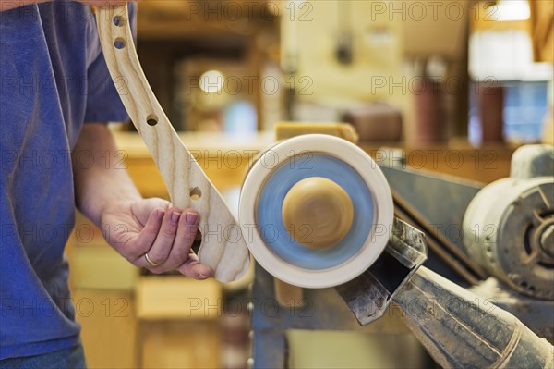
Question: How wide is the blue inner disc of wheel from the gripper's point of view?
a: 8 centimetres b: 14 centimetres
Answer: b

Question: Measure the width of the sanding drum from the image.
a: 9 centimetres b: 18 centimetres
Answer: b

